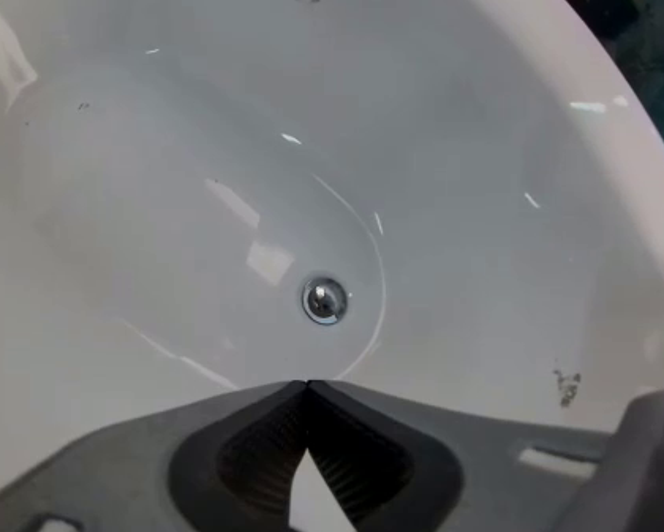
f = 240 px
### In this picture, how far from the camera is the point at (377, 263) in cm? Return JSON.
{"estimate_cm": 38.6}

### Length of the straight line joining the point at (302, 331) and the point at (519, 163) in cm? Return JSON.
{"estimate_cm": 36.8}

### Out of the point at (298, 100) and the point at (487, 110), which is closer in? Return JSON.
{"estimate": "point at (487, 110)"}

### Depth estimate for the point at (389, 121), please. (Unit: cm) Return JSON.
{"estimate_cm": 31.7}

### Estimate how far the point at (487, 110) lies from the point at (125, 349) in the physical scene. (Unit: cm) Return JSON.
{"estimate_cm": 54.2}

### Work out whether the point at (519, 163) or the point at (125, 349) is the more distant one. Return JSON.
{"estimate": "point at (519, 163)"}

